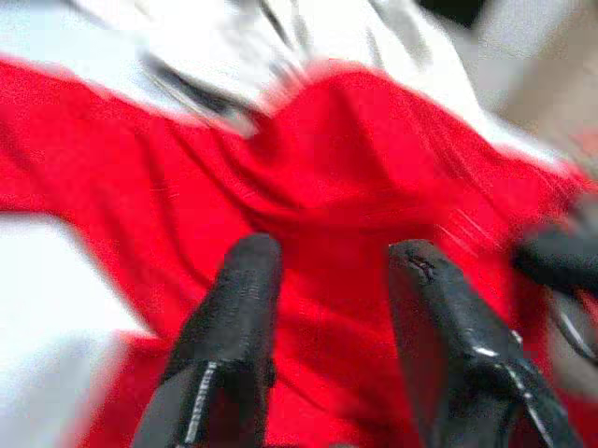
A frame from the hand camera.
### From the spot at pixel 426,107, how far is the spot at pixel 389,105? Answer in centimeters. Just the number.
2.7

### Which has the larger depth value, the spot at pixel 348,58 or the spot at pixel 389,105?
spot at pixel 348,58

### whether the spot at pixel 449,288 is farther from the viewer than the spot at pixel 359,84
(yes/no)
no

